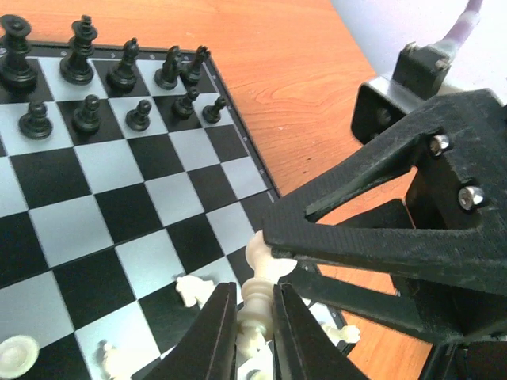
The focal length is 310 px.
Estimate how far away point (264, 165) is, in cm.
26.7
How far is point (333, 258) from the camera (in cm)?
9.6
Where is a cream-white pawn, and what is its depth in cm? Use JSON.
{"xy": [115, 362], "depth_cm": 14.4}
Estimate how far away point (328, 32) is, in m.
0.494
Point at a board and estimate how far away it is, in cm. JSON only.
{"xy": [116, 211], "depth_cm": 18.0}
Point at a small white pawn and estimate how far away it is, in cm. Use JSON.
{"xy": [196, 290], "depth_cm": 17.9}
